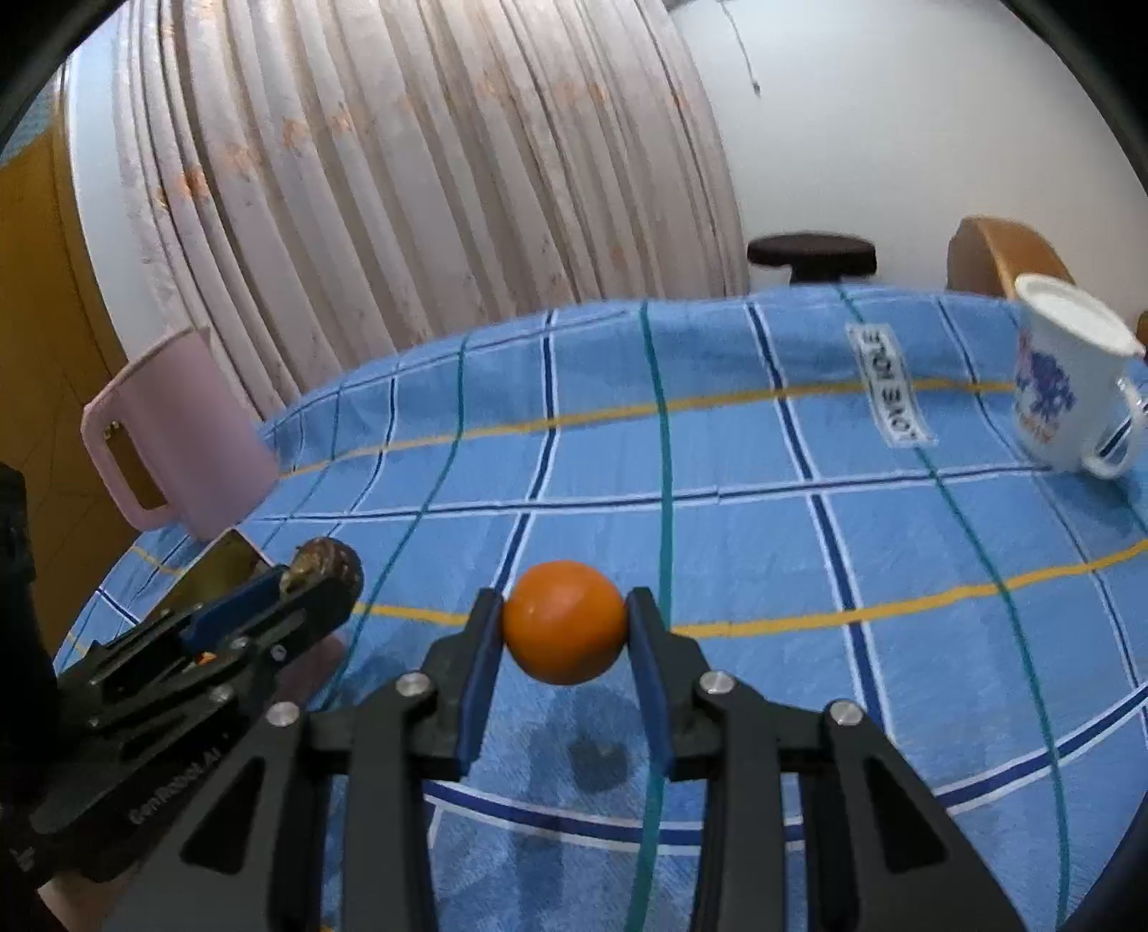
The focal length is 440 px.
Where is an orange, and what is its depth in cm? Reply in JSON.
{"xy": [564, 616], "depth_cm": 10.5}
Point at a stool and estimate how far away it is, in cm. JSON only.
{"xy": [819, 257], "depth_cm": 140.3}
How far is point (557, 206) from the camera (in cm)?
120.9
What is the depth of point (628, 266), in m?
1.529
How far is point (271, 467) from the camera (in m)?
0.419
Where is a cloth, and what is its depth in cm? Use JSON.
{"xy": [826, 561], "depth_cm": 15.8}
